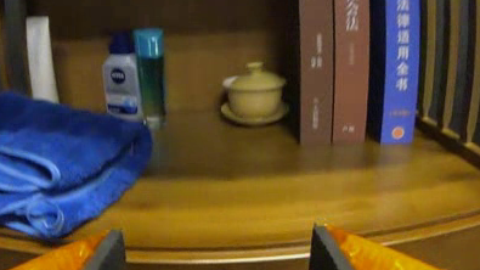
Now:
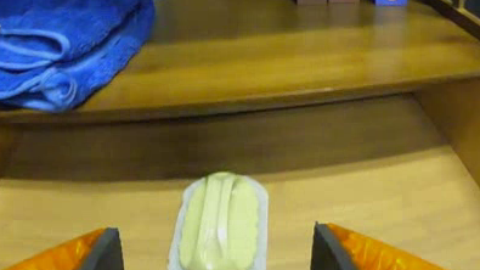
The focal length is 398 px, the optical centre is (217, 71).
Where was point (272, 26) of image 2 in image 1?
[273, 167]
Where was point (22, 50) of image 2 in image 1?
[10, 170]
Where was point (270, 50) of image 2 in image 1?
[270, 193]
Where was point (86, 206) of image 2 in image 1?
out of view
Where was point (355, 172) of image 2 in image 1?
out of view
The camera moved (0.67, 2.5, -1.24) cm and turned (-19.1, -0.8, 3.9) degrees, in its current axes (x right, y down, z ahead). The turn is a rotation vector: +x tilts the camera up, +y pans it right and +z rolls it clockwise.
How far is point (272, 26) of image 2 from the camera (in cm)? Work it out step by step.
Match in image 1: (273, 167)
Lens distortion: too large to triangulate
Depth ≈ 39.7 cm
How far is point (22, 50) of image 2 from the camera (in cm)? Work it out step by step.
Match in image 1: (10, 170)
Lens distortion: too large to triangulate
Depth ≈ 30.8 cm
